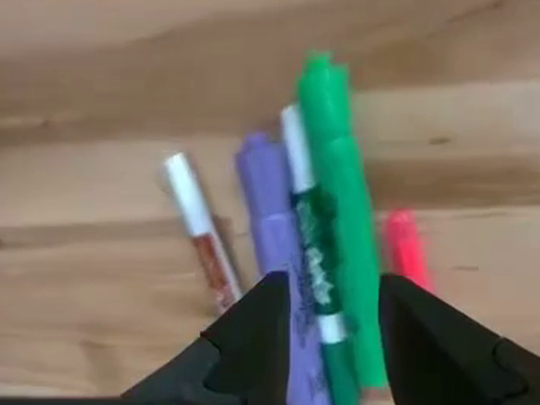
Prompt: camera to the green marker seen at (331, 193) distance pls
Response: ~176 mm

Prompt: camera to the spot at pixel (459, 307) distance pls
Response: ~191 mm

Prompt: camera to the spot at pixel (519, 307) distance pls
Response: ~187 mm

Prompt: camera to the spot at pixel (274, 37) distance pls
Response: ~181 mm

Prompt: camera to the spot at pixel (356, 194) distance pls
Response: ~175 mm

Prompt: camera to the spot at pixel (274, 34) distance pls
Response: ~180 mm

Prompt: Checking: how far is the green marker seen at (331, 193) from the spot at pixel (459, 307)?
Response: ~71 mm

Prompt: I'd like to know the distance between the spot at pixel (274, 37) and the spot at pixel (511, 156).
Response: ~95 mm

